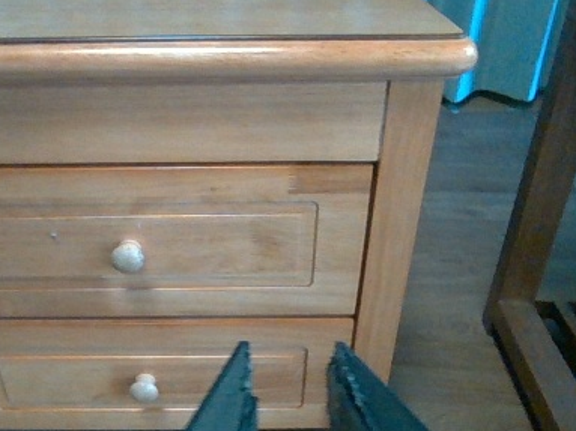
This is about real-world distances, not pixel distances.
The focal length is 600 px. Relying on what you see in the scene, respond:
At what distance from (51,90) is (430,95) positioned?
25.5 centimetres

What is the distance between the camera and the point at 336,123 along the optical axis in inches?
16.57

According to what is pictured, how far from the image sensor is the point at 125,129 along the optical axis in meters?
0.406

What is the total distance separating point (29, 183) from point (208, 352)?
0.217m

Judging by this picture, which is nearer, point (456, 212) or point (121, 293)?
point (121, 293)

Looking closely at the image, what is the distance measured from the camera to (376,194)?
0.456 metres

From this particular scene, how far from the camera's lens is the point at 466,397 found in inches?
31.50

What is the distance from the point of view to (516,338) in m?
0.818

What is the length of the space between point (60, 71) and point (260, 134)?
0.139m

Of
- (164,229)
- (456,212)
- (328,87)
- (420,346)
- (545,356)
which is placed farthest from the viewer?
(456,212)

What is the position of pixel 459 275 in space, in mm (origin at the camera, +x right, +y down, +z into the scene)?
(288, 102, 1045)

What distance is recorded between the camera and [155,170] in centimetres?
42.8

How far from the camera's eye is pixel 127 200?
439mm

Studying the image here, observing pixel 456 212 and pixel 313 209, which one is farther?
pixel 456 212

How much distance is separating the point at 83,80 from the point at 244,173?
129 mm

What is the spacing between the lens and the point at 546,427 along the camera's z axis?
0.718 metres

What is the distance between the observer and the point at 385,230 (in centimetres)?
47.5

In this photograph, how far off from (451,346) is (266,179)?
21.80 inches

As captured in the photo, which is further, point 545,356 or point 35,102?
point 545,356

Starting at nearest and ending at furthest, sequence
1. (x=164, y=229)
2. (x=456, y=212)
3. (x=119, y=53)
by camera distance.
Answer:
(x=119, y=53), (x=164, y=229), (x=456, y=212)

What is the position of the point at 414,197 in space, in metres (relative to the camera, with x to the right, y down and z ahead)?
(0.094, -0.013, 0.461)

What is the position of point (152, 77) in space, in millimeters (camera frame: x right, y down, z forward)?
(-87, -89, 378)

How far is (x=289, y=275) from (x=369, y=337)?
0.102 meters
